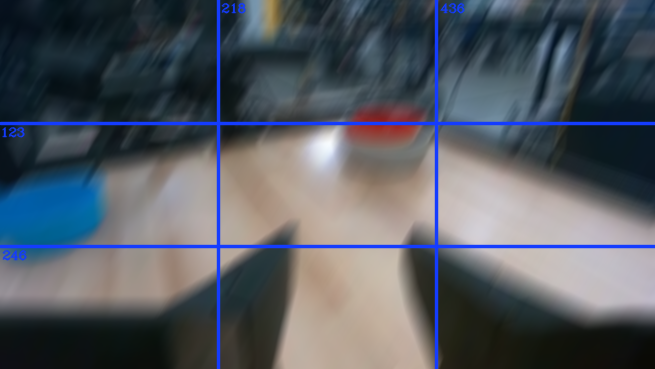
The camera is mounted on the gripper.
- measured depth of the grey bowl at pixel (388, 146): 19.3 in
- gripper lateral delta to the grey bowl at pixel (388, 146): 3.3 in to the right
